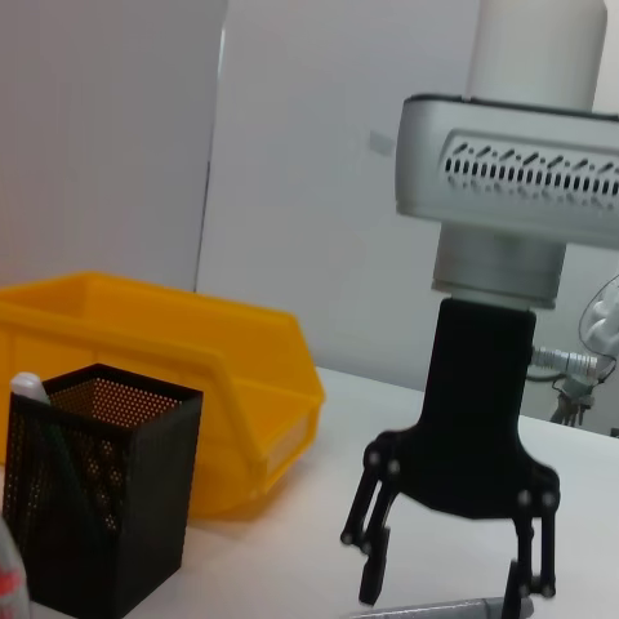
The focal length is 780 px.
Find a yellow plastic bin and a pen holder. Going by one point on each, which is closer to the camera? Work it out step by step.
Yellow plastic bin: pixel (239, 353), depth: about 61.4 cm
Pen holder: pixel (99, 458), depth: about 38.2 cm
Depths: 38.2 < 61.4
Closer to the camera: pen holder
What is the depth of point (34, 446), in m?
0.389
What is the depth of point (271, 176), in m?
0.908
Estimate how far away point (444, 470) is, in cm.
34.5
